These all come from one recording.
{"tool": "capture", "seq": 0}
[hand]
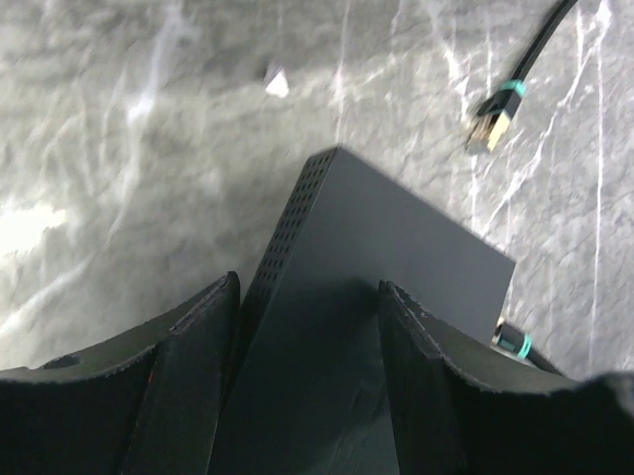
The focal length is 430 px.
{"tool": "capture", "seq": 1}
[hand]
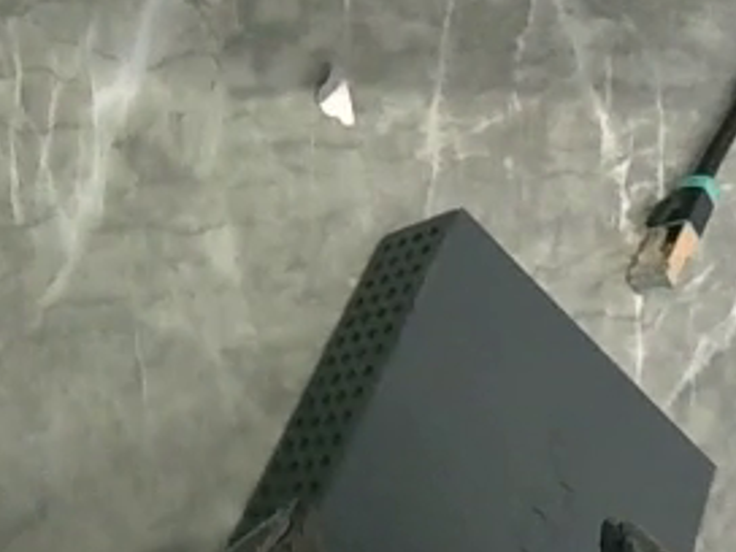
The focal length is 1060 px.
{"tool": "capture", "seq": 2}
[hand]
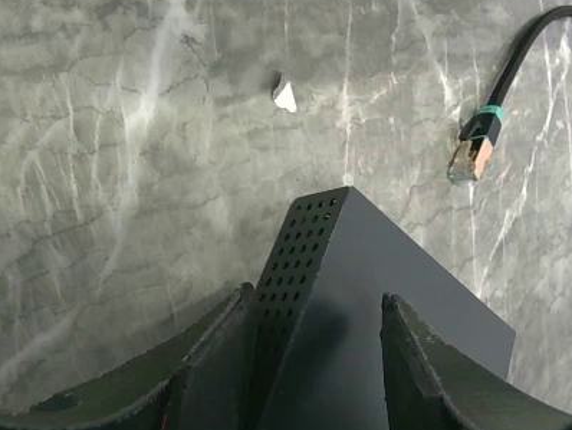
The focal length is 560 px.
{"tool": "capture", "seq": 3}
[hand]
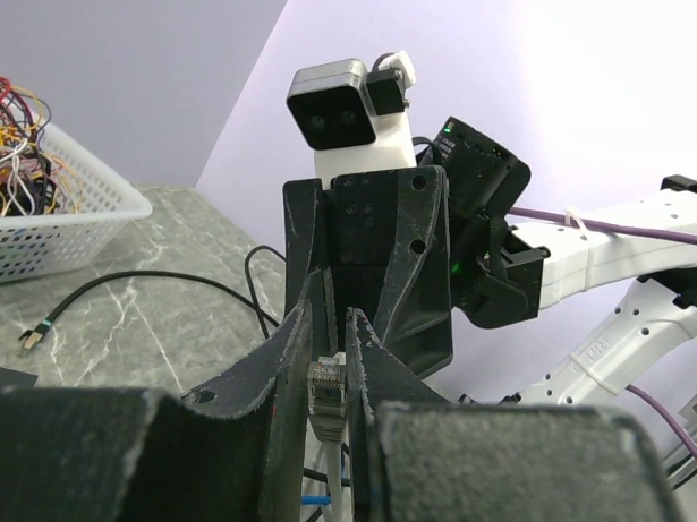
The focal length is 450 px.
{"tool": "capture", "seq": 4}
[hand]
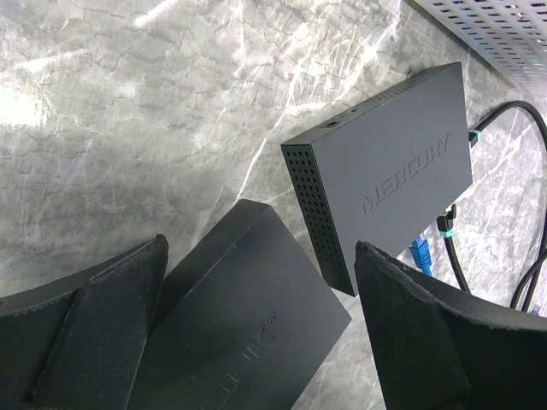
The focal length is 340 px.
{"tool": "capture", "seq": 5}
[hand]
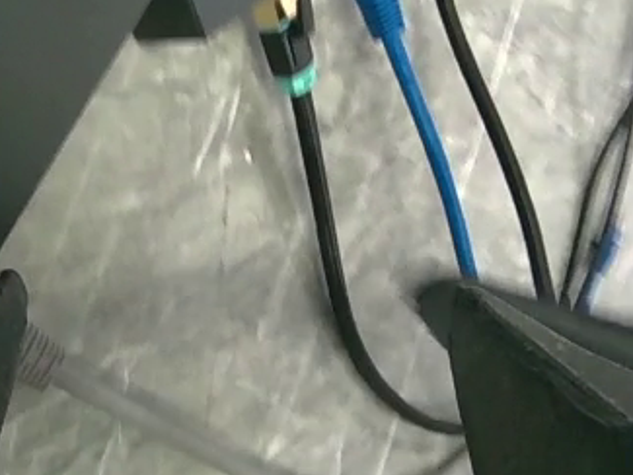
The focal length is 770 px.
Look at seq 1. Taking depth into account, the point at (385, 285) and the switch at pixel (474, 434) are 3 cm apart.
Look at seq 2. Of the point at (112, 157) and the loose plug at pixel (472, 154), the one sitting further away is the loose plug at pixel (472, 154).
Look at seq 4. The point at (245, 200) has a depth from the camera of 17 cm.
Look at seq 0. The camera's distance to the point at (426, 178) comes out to 20 cm.
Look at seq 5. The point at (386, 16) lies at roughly 25 cm from the camera.
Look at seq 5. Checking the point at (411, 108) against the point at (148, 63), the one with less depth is the point at (148, 63).
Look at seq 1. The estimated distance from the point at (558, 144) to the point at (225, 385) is 12 cm.
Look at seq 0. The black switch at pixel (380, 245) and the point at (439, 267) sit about 3 cm from each other.
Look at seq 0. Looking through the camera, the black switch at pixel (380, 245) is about 15 cm away.
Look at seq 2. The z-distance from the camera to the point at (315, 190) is 19 cm.
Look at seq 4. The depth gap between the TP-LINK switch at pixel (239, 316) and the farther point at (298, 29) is 3 cm.
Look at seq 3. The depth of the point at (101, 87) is 65 cm.
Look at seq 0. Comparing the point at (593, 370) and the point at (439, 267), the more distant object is the point at (593, 370).
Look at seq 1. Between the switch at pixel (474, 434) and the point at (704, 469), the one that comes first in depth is the switch at pixel (474, 434).
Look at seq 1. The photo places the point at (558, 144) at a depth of 28 cm.
